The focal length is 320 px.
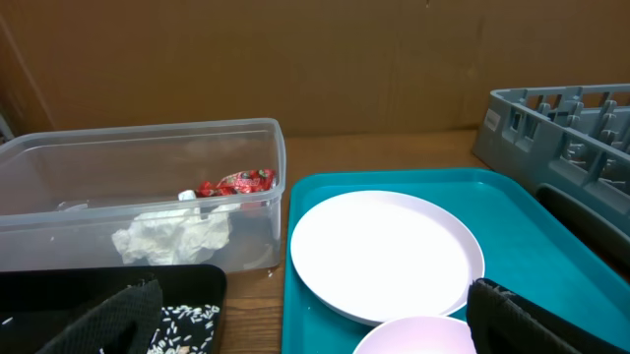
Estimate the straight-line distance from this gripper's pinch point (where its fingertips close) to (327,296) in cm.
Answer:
19.3

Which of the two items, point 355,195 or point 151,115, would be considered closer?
point 355,195

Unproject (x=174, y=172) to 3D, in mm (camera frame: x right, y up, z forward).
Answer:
(-192, 8, 434)

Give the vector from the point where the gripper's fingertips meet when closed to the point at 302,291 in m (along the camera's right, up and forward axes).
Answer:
(-0.011, -0.073, 0.205)

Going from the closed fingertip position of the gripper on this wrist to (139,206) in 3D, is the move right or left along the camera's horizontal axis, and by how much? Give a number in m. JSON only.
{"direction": "left", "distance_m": 0.142}

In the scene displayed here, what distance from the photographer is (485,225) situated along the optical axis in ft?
1.23

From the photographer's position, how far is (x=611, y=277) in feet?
0.95

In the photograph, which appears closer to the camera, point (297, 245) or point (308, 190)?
point (297, 245)

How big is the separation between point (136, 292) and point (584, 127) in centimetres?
69.8

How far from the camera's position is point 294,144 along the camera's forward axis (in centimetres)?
59.7

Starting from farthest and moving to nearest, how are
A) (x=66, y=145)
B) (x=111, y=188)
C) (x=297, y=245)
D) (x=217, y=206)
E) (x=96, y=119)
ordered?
1. (x=96, y=119)
2. (x=111, y=188)
3. (x=66, y=145)
4. (x=297, y=245)
5. (x=217, y=206)

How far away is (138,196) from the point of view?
0.44 meters

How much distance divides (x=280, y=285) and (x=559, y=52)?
0.63 metres

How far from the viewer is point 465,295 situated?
276 millimetres

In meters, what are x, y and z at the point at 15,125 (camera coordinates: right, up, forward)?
(-0.578, 0.102, 0.608)

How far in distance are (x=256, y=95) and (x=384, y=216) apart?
33.7cm

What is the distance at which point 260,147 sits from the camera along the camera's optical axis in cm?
42.5

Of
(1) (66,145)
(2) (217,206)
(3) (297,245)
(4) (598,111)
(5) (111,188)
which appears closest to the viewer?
(2) (217,206)

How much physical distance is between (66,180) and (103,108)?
227 millimetres

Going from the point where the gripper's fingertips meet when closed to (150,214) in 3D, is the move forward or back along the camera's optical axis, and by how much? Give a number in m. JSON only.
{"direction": "forward", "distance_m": 0.165}

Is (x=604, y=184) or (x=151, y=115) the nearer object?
(x=604, y=184)

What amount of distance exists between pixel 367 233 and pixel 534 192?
0.24m

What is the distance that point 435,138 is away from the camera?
60.6 centimetres

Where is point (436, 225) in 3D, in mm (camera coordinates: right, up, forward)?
(136, -53, 360)

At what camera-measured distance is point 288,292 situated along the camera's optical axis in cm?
28.5

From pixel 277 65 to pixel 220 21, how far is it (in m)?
0.11

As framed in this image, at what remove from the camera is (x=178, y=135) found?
41.0 centimetres
